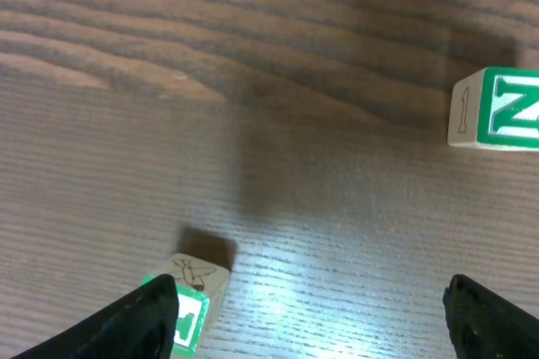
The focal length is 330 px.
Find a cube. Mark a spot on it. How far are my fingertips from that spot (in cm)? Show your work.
Where the fingertips would meet: pixel (305, 294), depth: about 9.5 cm
Cube: pixel (504, 100), depth: about 12.1 cm
Ahead = object depth - fingertip depth = 12.1 - 9.5 = 2.6 cm
Right of the fingertips: about 7.5 cm
Down from the fingertips: about -6.4 cm
Distance = sqrt(ahead^2 + right^2 + down^2) = sqrt(2.6^2 + 7.5^2 + (-6.4)^2) = 10.2 cm
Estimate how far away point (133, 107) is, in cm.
15.9
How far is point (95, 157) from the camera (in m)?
0.162
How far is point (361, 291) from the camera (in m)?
0.162
